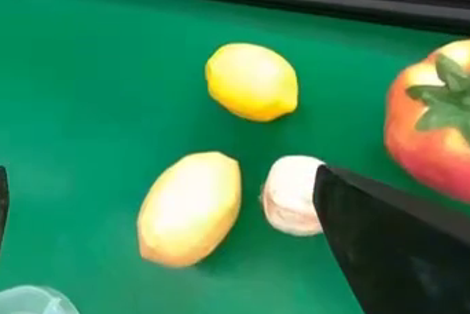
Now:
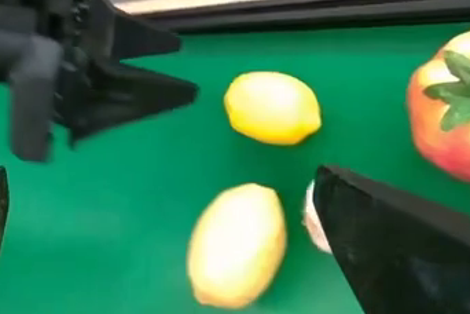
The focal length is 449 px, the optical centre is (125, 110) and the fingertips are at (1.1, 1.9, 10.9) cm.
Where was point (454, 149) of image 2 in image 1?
[422, 150]
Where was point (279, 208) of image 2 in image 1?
[238, 180]
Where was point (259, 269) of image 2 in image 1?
[206, 235]
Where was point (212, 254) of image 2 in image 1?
[164, 214]
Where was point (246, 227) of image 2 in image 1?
[203, 194]
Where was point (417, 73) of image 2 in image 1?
[405, 71]
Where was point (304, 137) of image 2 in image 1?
[277, 115]
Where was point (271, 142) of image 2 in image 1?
[244, 115]
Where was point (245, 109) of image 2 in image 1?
[225, 79]
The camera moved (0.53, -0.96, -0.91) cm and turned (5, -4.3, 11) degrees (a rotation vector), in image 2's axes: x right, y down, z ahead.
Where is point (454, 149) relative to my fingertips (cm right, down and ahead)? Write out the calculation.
Match in image 1: (422, 150)
Lens distortion: small
Corrected for the turn = (422, 150) rotated by (-5, 4.3, -11) degrees = (481, 128)
Disparity in x = 481 - 454 = 27 px
Pixels from centre = 481 - 125 = 356 px
Depth = (focal length * move right - pixels from centre * move ahead) / disparity = (449 * 0.53 - 356 * (-0.91)) / 27 = (237.97 - (-323.96)) / 27 = 561.93 / 27 = 20.8 cm
Right of the camera: about 15.4 cm
Down from the camera: about 1.8 cm
Offset = (right, down, depth) - fingertips = (15.4, 1.8, 20.8) - (1.1, 1.9, 10.9) = (14.3, -0.1, 9.9) cm
Is that point where the fingertips would close? no
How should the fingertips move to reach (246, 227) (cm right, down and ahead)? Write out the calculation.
Match in image 1: (203, 194)
Lens distortion: small
Corrected for the turn = (203, 194) rotated by (-5, 4.3, -11) degrees = (259, 216)
Disparity in x = 259 - 246 = 13 px
Pixels from centre = 259 - 125 = 134 px
Depth = (focal length * move right - pixels from centre * move ahead) / disparity = (449 * 0.53 - 134 * (-0.91)) / 13 = (237.97 - (-121.94)) / 13 = 359.91 / 13 = 27.7 cm
Right of the camera = (x - centre x) * depth / focal length = (246 - 125) * 27.7 / 449 = 7.5 cm
Down from the camera = (y - centre y) * depth / focal length = (227 - 110) * 27.7 / 449 = 7.2 cm
Offset = (right, down, depth) - fingertips = (7.5, 7.2, 27.7) - (1.1, 1.9, 10.9) = (6.4, 5.3, 16.8) cm
Is that point where the fingertips would close? no
